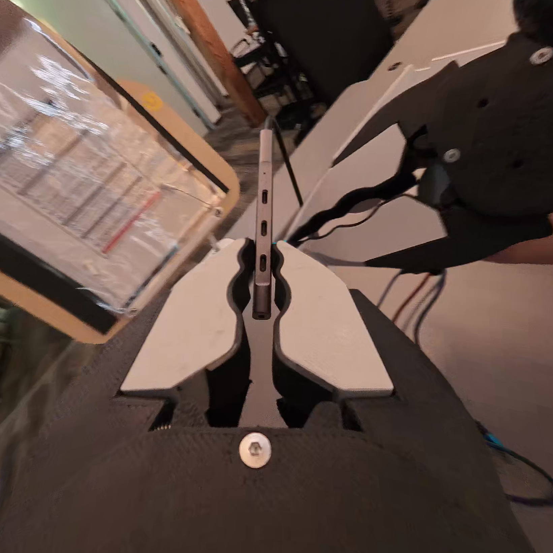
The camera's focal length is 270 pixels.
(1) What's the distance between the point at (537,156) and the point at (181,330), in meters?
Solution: Between the point at (537,156) and the point at (181,330), the distance is 0.144m.
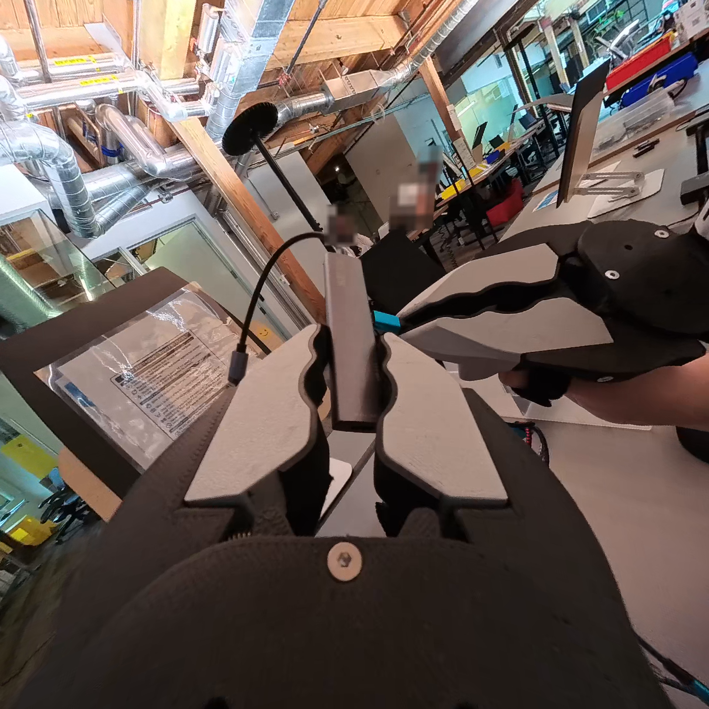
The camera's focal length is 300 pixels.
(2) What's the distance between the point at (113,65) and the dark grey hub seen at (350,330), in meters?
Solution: Between the point at (113,65) and the dark grey hub seen at (350,330), the distance is 3.530m.
